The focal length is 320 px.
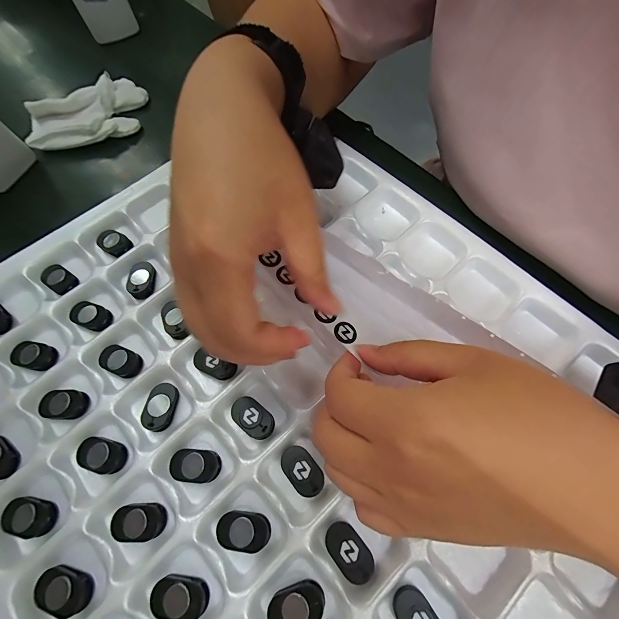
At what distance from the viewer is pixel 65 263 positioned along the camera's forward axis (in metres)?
0.251

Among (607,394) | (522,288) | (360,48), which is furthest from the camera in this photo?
(360,48)

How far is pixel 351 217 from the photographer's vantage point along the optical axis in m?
0.247

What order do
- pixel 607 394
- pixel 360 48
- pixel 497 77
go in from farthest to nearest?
pixel 360 48 → pixel 497 77 → pixel 607 394

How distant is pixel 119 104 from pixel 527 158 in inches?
14.36

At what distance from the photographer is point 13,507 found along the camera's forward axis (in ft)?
0.600

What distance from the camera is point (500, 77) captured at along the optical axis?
0.599 feet

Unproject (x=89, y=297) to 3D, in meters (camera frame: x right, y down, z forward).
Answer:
(-0.164, -0.009, 0.238)

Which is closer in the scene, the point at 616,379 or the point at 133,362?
the point at 616,379

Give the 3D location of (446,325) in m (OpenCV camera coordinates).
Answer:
(0.081, 0.010, 0.190)

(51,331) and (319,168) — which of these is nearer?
(319,168)

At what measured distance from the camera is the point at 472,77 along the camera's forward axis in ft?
0.626

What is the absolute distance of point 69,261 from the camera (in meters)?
0.252

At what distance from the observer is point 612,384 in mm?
163

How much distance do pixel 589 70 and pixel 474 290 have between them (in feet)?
0.426

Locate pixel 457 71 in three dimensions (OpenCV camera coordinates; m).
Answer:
(0.091, -0.146, 0.197)

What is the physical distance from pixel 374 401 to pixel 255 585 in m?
0.121

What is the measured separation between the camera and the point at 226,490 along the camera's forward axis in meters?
0.181

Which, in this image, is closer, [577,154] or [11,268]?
[577,154]

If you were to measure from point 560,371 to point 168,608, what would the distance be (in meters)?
0.256

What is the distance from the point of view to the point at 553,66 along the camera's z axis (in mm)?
167

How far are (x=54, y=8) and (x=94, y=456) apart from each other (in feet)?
2.088

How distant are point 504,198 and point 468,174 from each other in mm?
33
